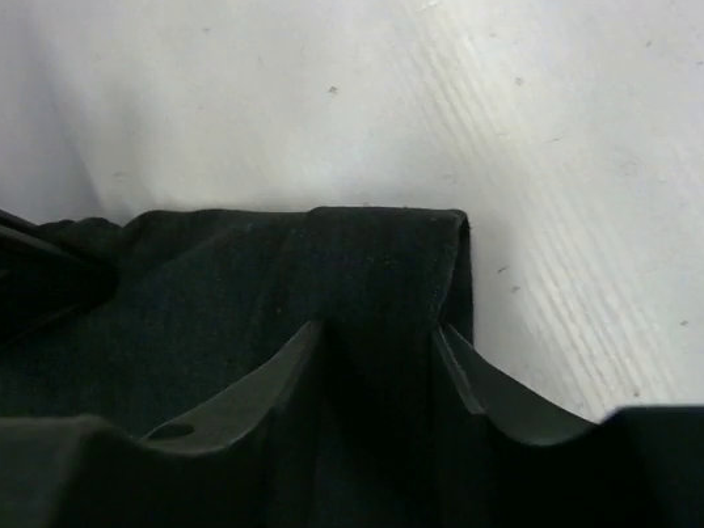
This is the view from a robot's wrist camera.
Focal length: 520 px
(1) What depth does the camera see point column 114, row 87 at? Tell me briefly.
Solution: The depth at point column 114, row 87 is 8.0 inches.
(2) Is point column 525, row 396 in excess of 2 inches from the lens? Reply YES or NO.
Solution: YES
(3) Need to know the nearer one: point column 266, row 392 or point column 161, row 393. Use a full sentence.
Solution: Between point column 161, row 393 and point column 266, row 392, the nearer to the camera turns out to be point column 266, row 392.
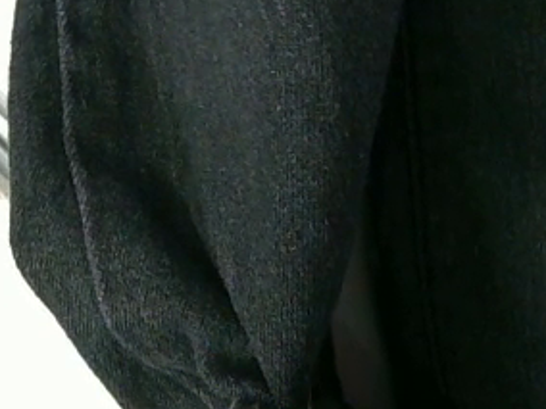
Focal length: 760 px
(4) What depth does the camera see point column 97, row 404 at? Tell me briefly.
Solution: The depth at point column 97, row 404 is 13.4 inches.
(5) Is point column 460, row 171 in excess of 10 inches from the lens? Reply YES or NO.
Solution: NO
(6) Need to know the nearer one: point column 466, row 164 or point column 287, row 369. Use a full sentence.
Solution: Between point column 287, row 369 and point column 466, row 164, the nearer to the camera turns out to be point column 287, row 369.
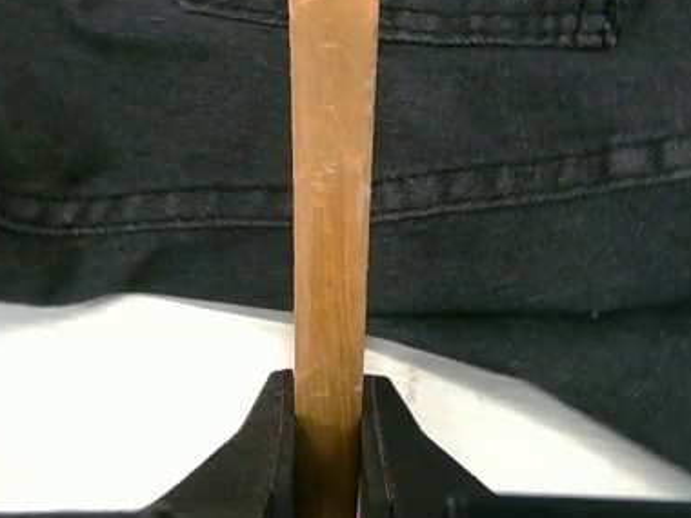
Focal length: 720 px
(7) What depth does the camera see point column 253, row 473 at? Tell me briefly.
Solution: The depth at point column 253, row 473 is 3.6 inches.
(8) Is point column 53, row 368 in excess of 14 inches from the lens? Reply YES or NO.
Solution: NO
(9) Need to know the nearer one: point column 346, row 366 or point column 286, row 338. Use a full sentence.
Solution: Between point column 286, row 338 and point column 346, row 366, the nearer to the camera turns out to be point column 346, row 366.
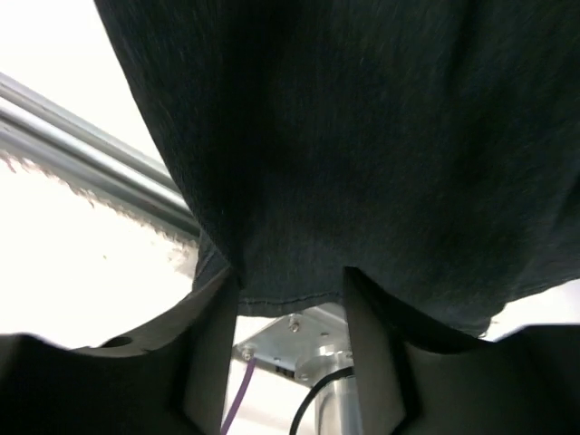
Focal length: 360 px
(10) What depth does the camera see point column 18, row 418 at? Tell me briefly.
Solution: The depth at point column 18, row 418 is 1.4 inches.
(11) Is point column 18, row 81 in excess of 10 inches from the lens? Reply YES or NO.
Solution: NO
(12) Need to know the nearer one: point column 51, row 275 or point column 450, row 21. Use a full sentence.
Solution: Between point column 450, row 21 and point column 51, row 275, the nearer to the camera turns out to be point column 450, row 21.
